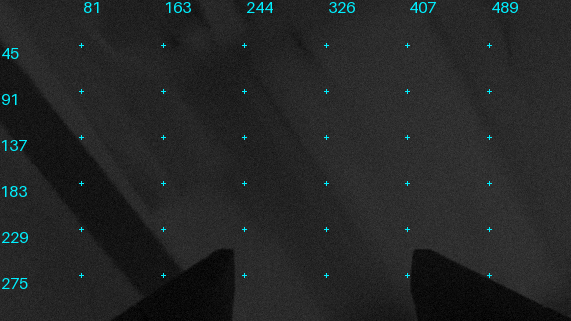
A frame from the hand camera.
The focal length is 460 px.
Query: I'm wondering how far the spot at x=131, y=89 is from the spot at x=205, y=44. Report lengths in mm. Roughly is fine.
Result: 42 mm
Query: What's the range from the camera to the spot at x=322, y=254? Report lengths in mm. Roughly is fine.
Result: 223 mm
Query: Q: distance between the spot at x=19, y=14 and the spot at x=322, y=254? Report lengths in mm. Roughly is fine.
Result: 182 mm
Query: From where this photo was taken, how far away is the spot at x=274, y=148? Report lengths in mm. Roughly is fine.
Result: 221 mm
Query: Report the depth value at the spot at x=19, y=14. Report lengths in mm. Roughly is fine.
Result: 214 mm
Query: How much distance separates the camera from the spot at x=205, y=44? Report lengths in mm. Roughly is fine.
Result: 209 mm
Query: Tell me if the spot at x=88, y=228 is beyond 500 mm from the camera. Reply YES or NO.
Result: NO
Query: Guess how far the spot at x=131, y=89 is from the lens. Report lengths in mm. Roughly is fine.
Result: 218 mm
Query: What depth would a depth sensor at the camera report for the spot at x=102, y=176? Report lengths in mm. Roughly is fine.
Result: 220 mm
